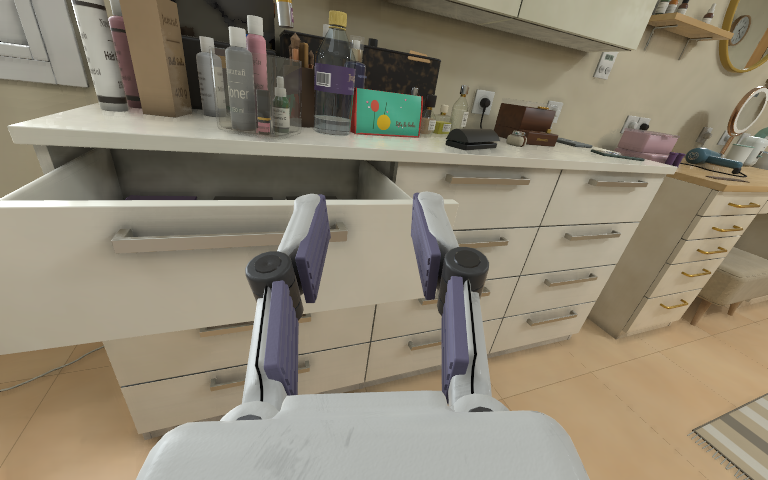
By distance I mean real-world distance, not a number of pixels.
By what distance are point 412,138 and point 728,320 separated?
7.120 feet

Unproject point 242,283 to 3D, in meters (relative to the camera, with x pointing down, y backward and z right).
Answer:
(0.057, -0.402, -0.185)

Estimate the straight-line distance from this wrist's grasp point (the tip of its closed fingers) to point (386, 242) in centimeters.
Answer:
31.5

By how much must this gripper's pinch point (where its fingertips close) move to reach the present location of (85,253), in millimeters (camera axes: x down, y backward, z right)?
(17, -186, -307)

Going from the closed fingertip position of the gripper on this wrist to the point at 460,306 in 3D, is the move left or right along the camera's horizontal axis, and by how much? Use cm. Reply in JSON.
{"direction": "right", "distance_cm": 2.8}

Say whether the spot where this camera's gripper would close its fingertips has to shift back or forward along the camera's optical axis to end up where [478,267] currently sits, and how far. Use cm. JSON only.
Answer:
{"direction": "back", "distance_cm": 3.7}

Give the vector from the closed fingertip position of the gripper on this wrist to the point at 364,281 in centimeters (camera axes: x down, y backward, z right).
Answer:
(6.7, -33.5, -2.4)

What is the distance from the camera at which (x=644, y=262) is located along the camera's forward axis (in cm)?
131.0

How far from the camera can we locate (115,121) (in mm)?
530

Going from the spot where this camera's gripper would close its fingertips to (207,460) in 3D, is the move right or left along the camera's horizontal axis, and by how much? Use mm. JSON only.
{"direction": "left", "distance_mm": 21}

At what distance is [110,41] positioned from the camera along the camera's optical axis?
0.567m

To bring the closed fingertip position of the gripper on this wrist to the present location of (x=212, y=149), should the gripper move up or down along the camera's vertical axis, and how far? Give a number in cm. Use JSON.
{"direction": "up", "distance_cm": 15.0}

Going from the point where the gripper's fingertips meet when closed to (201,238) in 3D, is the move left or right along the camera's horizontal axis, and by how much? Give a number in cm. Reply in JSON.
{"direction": "left", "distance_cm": 19.0}

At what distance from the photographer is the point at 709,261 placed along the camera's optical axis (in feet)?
4.396

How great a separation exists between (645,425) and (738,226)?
89.9 cm

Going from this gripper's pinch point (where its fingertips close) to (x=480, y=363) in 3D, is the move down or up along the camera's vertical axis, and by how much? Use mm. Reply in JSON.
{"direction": "down", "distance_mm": 36}

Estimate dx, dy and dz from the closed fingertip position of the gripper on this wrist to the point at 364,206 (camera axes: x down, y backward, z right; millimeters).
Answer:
(-42, -274, -20)

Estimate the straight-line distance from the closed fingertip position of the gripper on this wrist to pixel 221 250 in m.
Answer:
0.303

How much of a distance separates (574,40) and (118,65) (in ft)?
4.334

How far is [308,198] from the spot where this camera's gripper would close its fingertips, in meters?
0.031
